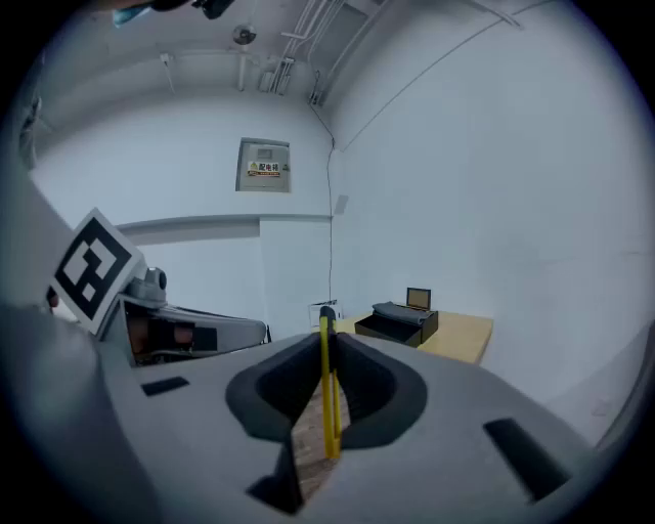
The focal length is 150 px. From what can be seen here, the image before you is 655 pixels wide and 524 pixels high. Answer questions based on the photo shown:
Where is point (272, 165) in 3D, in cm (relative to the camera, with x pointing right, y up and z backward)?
(-49.6, 82.5, -119.8)

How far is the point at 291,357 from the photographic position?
0.228 feet

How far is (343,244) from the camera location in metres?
1.424

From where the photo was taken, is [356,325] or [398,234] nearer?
[356,325]

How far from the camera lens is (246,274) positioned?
1161 millimetres

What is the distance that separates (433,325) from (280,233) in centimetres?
116.6

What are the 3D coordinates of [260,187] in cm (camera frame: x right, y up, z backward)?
(-56.6, 58.7, -115.1)

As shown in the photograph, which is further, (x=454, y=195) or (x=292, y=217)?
(x=292, y=217)

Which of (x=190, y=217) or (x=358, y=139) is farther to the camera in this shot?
(x=358, y=139)

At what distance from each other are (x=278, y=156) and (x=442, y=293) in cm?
161.7

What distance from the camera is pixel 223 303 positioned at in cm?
107.0

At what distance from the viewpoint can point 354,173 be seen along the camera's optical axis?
1.208 metres

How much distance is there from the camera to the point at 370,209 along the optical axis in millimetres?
1091

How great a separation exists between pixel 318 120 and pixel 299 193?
1.010 m

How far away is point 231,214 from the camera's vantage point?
1.019 meters

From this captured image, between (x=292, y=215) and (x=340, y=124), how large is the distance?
1.118m

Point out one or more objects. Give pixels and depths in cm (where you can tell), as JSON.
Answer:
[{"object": "box", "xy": [399, 326], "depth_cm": 53.1}, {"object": "thin yellow stick", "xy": [326, 393]}]

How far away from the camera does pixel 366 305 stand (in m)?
1.188
